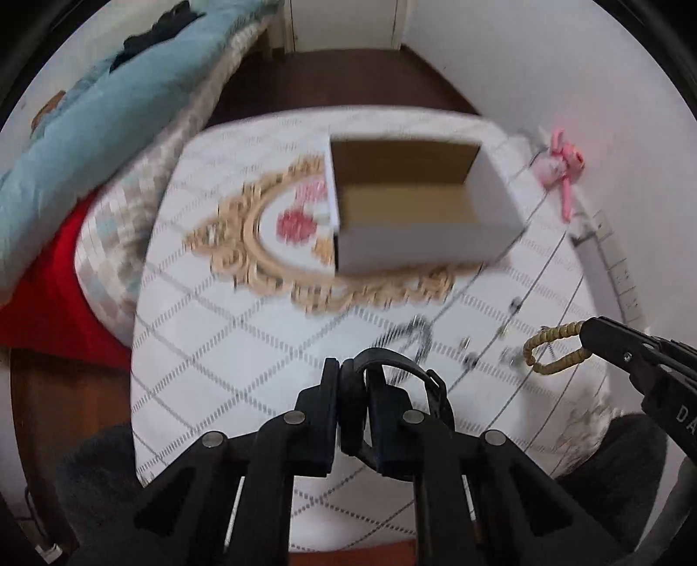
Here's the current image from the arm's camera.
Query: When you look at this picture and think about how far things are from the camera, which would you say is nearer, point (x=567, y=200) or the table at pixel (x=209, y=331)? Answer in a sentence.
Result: Looking at point (x=567, y=200) and the table at pixel (x=209, y=331), the camera sits closer to the table at pixel (x=209, y=331).
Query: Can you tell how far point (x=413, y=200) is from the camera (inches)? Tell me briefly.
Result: From the lens, point (x=413, y=200) is about 11.4 inches away.
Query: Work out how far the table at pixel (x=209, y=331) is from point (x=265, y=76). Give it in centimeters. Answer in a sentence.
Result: In the real scene, the table at pixel (x=209, y=331) and point (x=265, y=76) are separated by 179.6 centimeters, point to point.
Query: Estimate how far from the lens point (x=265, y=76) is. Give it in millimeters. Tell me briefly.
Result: The range from the camera to point (x=265, y=76) is 1222 millimeters.
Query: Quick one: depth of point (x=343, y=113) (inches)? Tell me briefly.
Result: Looking through the camera, point (x=343, y=113) is about 14.0 inches away.
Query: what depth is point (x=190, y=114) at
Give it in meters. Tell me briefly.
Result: The distance between the lens and point (x=190, y=114) is 0.385 meters.
